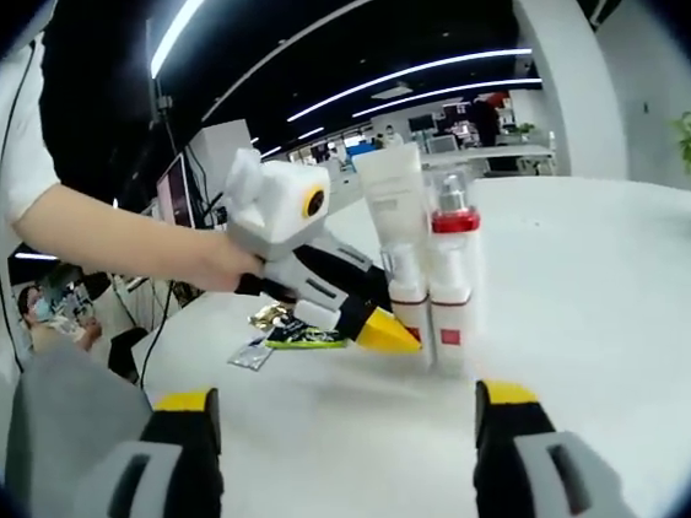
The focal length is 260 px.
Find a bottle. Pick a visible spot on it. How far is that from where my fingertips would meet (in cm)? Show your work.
Where the fingertips would meet: pixel (367, 378), depth ~ 12.8 cm
Bottle: pixel (410, 281), depth ~ 17.2 cm
Forward = object depth - fingertip depth = 17.2 - 12.8 = 4.4 cm
Right of the fingertips ~ 3.3 cm
Down from the fingertips ~ -5.0 cm
Total distance = sqrt(forward**2 + right**2 + down**2) = sqrt(4.4**2 + 3.3**2 + (-5.0)**2) = 7.4 cm
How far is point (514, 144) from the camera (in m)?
2.69
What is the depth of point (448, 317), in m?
0.17
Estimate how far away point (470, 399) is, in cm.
17.0
